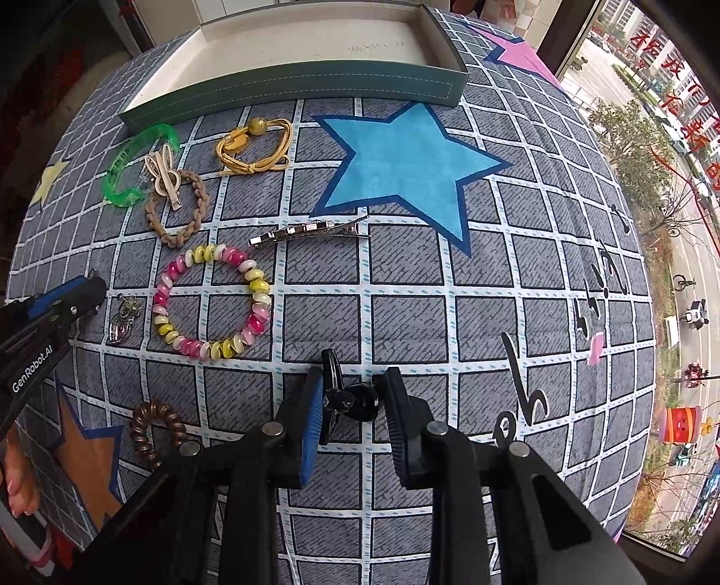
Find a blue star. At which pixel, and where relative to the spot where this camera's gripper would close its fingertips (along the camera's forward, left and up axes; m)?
(405,166), offset (0.008, -0.028, 0.114)

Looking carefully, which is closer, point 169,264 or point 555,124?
point 169,264

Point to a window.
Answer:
(665,179)

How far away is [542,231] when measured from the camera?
5.16 inches

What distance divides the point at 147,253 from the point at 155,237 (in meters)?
0.010

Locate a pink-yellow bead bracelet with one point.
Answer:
(211, 301)

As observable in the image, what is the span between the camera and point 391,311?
0.122 meters

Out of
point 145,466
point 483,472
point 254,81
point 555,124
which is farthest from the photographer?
point 555,124

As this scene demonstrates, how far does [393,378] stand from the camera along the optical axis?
0.105 metres

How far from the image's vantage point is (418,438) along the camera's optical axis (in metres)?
0.075

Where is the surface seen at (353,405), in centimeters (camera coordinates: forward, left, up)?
(10.8, -0.1, -4.0)

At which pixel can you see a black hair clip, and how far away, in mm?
(346, 396), 106 mm

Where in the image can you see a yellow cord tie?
[254,146]

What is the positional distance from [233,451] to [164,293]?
0.319 feet

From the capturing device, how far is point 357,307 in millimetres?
122

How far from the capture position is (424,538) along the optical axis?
10.0 centimetres

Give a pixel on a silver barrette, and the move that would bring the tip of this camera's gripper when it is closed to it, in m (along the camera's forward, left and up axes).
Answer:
(311, 231), offset (-0.003, 0.021, 0.072)

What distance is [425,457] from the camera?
0.226 ft

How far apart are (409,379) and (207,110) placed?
22.6 cm

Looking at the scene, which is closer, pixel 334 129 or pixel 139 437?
pixel 139 437

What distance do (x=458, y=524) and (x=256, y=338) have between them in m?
0.106

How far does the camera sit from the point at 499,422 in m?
0.112

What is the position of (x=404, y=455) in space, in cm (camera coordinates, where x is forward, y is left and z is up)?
(7.0, -1.5, -4.2)
